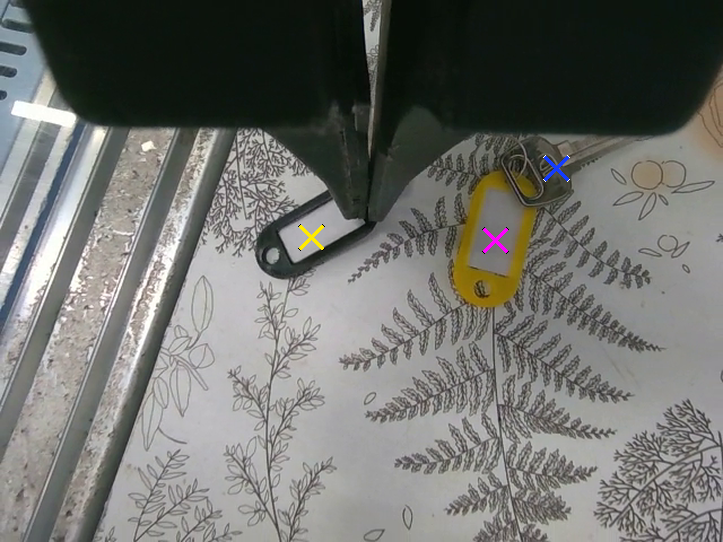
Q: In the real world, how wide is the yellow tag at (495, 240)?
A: My estimate is 0.022 meters.
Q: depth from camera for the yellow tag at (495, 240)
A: The yellow tag at (495, 240) sits about 0.150 meters away.
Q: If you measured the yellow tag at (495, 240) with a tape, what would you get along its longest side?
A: It comes to about 0.043 meters.
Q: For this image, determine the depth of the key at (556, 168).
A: 0.150 meters or so.
